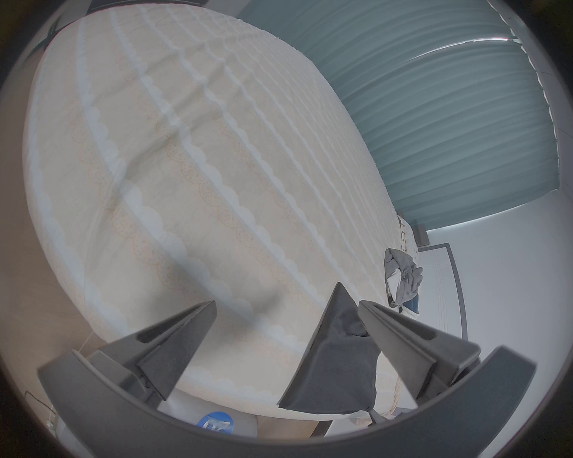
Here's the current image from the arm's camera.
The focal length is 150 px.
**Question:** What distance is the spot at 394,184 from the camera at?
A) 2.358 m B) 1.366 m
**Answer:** B)

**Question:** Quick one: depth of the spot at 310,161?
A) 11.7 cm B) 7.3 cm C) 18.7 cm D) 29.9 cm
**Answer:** D)

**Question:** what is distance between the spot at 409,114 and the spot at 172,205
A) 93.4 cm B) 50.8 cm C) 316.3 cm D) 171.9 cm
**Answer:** D)

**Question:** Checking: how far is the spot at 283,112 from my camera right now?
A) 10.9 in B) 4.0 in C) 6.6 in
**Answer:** A)

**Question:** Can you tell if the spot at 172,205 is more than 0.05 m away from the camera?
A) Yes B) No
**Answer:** A)

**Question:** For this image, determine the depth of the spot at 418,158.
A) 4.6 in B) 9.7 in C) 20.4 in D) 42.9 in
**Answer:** D)

